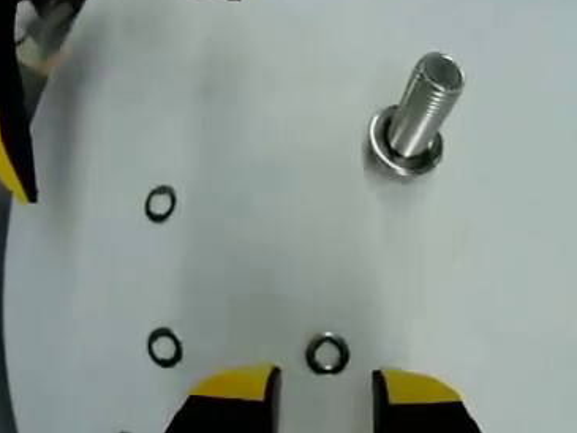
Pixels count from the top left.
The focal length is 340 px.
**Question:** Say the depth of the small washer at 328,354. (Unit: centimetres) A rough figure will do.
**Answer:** That's 14 cm.

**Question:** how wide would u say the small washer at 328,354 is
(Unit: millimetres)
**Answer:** Looks like 19 mm.

